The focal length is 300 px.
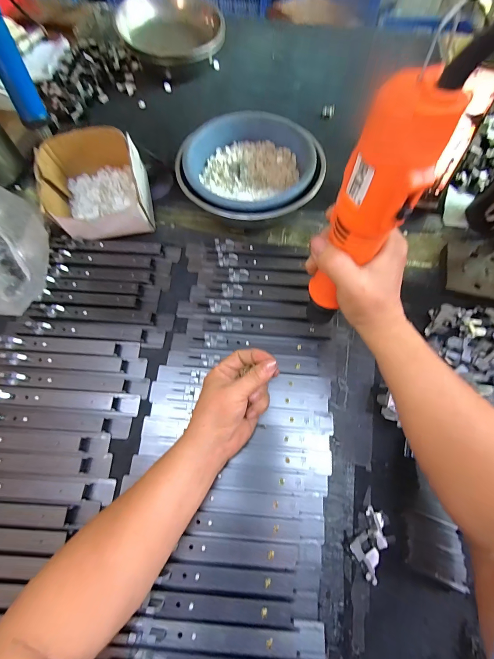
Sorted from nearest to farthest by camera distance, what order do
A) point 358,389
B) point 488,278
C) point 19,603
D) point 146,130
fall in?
point 19,603 < point 358,389 < point 488,278 < point 146,130

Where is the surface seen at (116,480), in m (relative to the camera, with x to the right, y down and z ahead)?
(-0.146, 0.169, 0.333)

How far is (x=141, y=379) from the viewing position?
0.381 m

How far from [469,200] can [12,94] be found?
2.404 ft

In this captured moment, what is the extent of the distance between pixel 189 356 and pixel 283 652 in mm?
299

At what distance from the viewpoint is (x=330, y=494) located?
326 millimetres

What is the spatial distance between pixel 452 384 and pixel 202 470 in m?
0.224

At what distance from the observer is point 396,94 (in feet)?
0.469

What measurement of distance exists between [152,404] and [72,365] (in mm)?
116

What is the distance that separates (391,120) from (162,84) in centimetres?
68.1

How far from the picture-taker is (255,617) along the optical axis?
26.8 cm

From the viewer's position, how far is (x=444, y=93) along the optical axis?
135 millimetres

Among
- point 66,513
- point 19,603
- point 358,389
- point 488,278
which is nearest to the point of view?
point 19,603

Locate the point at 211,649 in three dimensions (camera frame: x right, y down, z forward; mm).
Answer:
(-31, 279, 260)

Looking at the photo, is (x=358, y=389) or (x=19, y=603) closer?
(x=19, y=603)

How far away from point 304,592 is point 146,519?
17.0 centimetres

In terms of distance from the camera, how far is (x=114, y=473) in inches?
13.23

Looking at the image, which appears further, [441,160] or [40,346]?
[441,160]

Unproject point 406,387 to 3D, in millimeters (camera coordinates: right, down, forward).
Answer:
(134, 49, 251)

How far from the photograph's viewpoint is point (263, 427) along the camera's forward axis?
0.342 meters

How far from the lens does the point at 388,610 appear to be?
28.3cm

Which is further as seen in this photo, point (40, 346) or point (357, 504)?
point (40, 346)

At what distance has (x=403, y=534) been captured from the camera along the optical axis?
30.2 cm
